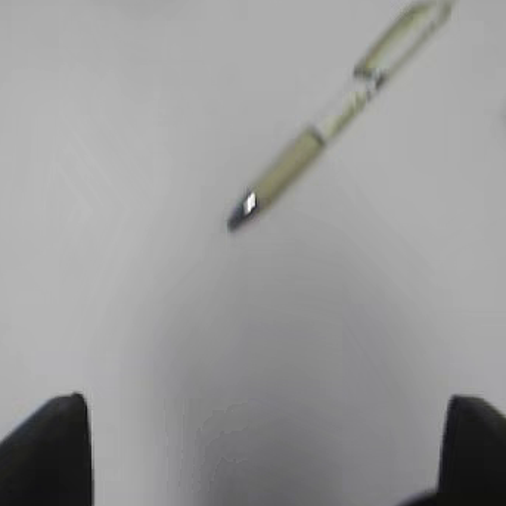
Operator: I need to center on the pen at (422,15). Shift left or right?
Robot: right
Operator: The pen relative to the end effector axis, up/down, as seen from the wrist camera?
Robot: 0.056 m up
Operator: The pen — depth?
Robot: 0.306 m
